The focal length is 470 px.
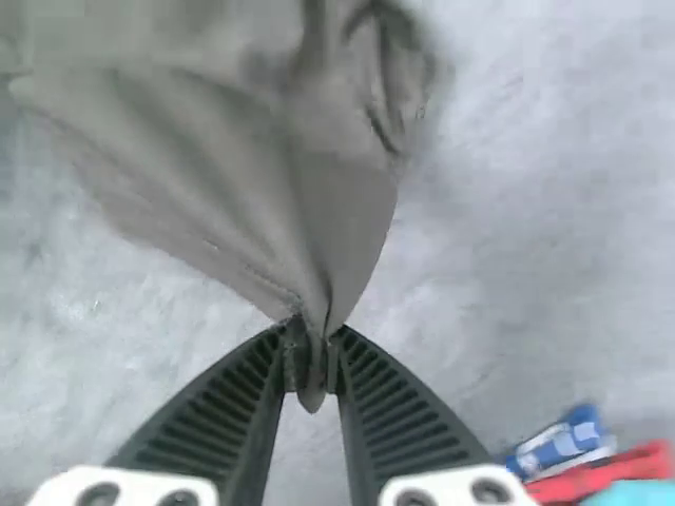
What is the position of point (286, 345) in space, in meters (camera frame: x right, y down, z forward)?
(-0.016, 0.023, 0.120)

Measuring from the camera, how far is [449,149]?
0.830 feet

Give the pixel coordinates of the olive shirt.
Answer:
(243,179)

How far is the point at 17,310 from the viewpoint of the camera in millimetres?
240

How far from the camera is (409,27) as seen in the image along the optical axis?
0.232m

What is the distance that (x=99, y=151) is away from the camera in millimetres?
210

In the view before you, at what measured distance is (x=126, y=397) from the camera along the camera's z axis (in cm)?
25.8

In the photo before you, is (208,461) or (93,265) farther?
(93,265)

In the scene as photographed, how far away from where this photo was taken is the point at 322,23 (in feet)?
0.713

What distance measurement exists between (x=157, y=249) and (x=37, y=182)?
0.062m

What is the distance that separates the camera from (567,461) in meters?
0.285

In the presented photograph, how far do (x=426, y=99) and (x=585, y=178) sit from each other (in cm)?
10.4

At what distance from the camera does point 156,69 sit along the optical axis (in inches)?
8.32

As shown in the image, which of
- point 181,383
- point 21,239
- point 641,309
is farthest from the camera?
point 641,309

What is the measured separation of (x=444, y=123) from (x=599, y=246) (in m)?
0.120

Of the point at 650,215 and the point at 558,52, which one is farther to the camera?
the point at 650,215

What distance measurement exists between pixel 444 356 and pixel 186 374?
0.483 feet

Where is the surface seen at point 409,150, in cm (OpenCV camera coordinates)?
(3.2, -5.4, 24.8)
